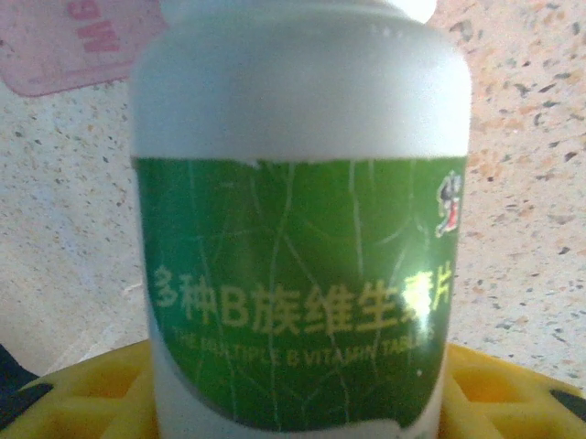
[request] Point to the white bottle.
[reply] column 302, row 230
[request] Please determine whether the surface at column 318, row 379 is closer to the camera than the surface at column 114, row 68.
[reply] yes
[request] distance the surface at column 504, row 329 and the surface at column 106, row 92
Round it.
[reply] 0.17 m
